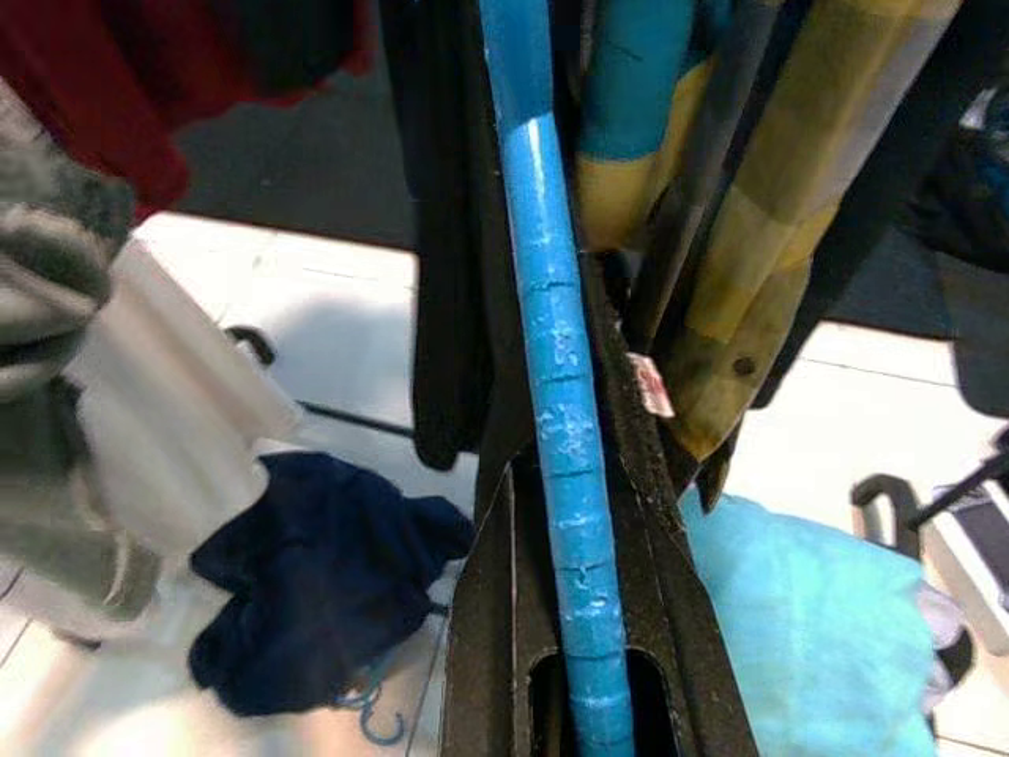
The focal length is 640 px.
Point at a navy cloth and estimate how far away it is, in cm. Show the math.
Pixel: (331, 563)
Edge pixels: (224, 701), (386, 481)
Size in the image = √((386 - 224)² + (701 - 481)²) = 273 px
Actual size ≈ 33.4 cm
Depth = focal length × actual size / size in the image = 640 × 33.4 / 273 = 78.3 cm
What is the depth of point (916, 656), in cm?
65.8
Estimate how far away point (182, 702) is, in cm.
80.6
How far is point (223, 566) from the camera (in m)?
0.82
